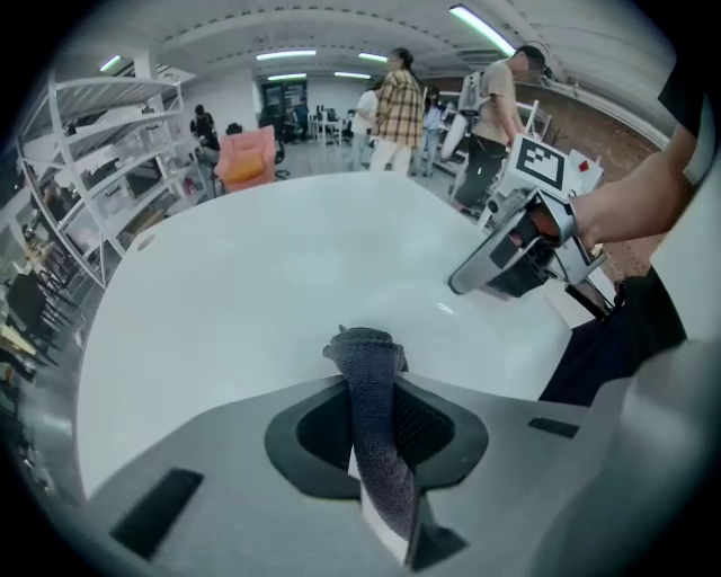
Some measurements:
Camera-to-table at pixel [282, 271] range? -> Close to 8.1 inches.
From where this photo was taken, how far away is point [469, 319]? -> Roughly 7.6 inches.
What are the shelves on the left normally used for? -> They are normally used for storing things.
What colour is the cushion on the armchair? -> The cushion is orange.
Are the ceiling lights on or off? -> The ceiling lights are on.
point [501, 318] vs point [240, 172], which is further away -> Point [240, 172], by depth.
